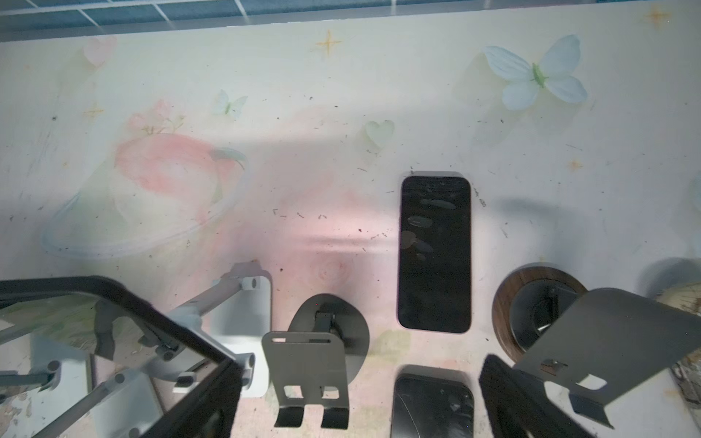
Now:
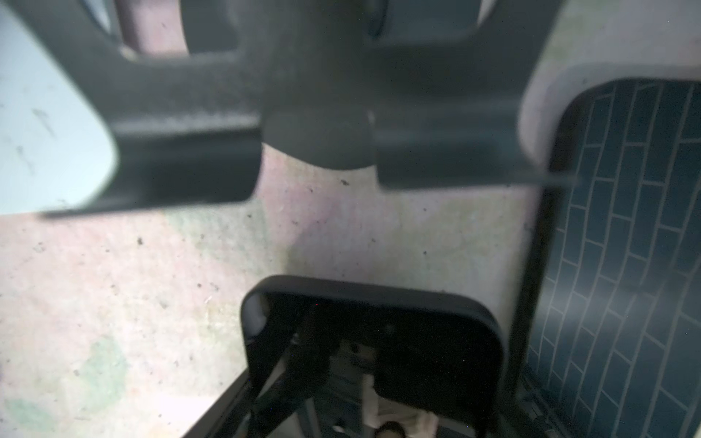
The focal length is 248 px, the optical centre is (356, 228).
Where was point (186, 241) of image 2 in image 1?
[271, 412]
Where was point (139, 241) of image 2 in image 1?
[255, 410]
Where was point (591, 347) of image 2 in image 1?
out of view
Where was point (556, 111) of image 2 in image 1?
[395, 379]
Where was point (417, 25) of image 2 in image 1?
[350, 350]
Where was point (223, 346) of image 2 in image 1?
out of view
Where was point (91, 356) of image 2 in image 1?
out of view
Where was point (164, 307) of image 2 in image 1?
out of view
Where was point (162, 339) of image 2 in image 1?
out of view
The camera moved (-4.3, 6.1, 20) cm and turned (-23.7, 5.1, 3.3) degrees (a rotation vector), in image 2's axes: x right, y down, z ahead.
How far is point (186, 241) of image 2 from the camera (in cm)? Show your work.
In image 1: (271, 412)
Lens distortion: small, but non-square pixels can throw off triangulation
Depth ≈ 8.6 cm
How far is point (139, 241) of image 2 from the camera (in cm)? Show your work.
In image 1: (255, 410)
Lens distortion: small, but non-square pixels can throw off triangulation
Depth ≈ 8.6 cm
